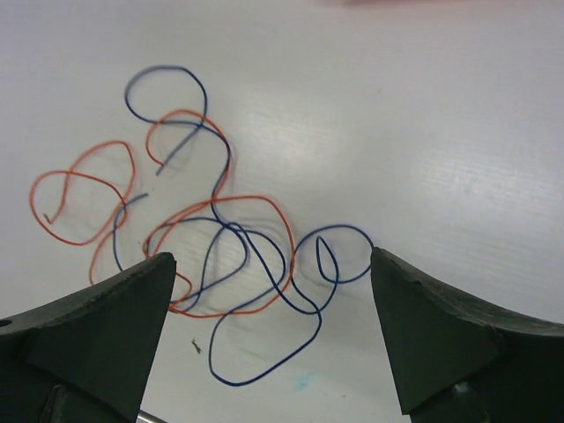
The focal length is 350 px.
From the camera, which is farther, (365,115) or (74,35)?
(74,35)

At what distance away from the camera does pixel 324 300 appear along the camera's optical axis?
24.9cm

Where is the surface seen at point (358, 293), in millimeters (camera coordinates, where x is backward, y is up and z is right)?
(-243, -55, 52)

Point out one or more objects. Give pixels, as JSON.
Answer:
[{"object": "cables", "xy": [229, 256]}]

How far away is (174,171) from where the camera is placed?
27.4cm

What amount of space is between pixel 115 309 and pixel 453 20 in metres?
0.25

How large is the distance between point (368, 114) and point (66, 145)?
0.828 feet

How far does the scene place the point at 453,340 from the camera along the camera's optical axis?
0.253 feet

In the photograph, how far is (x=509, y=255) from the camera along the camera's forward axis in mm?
220

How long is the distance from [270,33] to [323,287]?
18.8 cm

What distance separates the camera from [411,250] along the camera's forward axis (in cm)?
23.4

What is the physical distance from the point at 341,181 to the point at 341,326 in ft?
0.34

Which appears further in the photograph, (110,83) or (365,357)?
(110,83)

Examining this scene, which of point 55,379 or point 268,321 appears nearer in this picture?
point 55,379

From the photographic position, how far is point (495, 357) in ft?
0.20

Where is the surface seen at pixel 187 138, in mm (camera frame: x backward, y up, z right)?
(-270, 58, -75)

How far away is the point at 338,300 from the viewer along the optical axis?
0.809 ft

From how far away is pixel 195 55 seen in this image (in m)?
0.27
